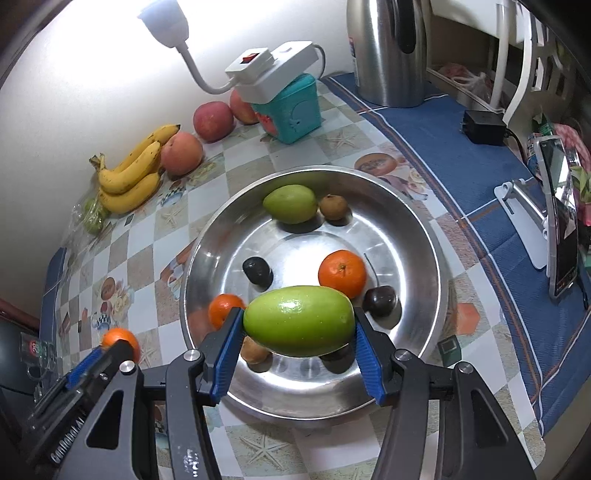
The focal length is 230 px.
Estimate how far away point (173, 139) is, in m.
0.296
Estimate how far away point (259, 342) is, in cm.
10.4
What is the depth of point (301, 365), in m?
0.179
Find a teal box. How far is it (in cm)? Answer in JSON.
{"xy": [292, 114], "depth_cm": 25.4}
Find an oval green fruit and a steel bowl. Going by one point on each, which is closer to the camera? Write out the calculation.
Oval green fruit: at (306, 320), depth ≈ 9.5 cm
Steel bowl: at (314, 392), depth ≈ 16.2 cm
Depths: 9.5 < 16.2
Closer to the camera: oval green fruit
